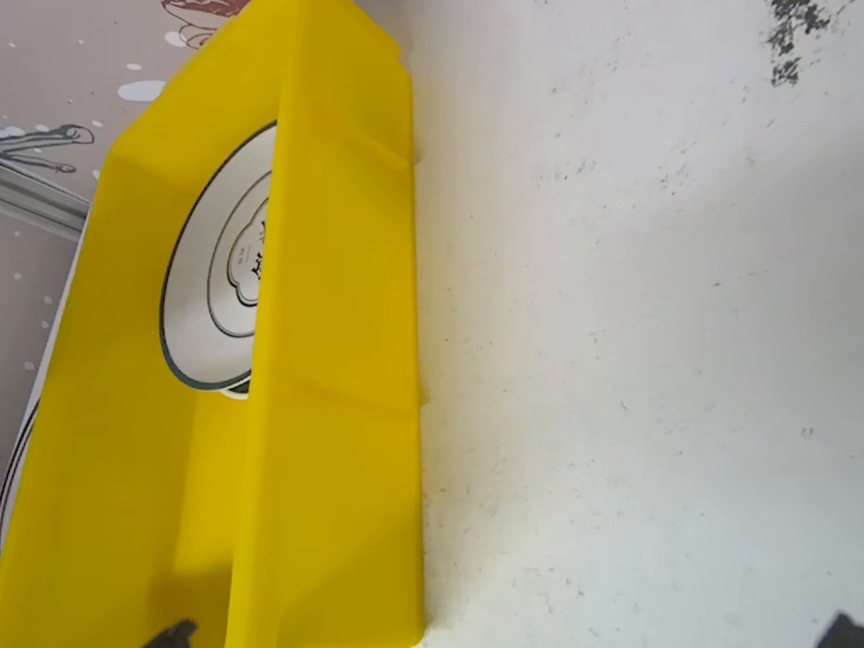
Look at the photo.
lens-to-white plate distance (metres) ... 0.457
